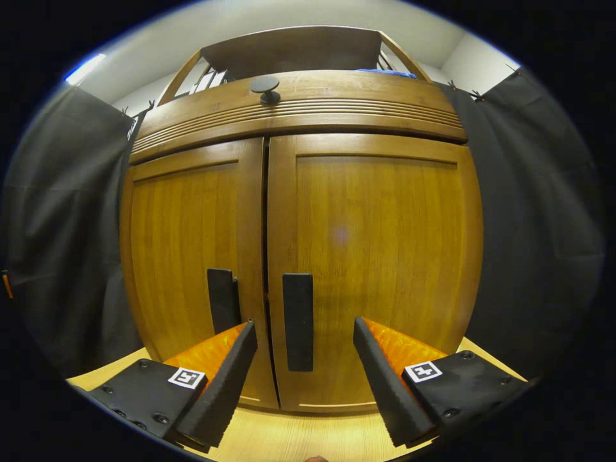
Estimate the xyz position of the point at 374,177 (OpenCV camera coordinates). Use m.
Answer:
(0.077, -0.070, 0.221)

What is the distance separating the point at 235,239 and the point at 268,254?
0.046 m

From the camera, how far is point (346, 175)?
0.224 metres

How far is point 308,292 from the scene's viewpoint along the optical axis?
206mm

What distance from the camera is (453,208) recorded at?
21.0 centimetres

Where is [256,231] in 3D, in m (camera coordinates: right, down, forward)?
(-0.059, 0.001, 0.234)

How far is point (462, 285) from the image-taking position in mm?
207

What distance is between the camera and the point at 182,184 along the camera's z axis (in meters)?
0.240

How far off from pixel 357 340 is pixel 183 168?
307 millimetres

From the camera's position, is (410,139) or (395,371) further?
(410,139)

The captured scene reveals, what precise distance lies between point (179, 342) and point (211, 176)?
0.300 m

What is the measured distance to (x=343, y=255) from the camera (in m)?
0.225

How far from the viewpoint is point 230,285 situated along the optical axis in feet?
0.682

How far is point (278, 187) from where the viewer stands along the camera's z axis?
23.2cm

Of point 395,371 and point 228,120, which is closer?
point 395,371

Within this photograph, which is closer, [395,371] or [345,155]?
[395,371]

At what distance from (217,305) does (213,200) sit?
0.477 ft

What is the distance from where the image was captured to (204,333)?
23.7cm

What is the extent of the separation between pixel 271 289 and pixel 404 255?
163 millimetres

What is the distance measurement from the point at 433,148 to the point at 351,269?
20.7 cm

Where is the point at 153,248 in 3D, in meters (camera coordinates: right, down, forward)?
(-0.230, 0.027, 0.241)
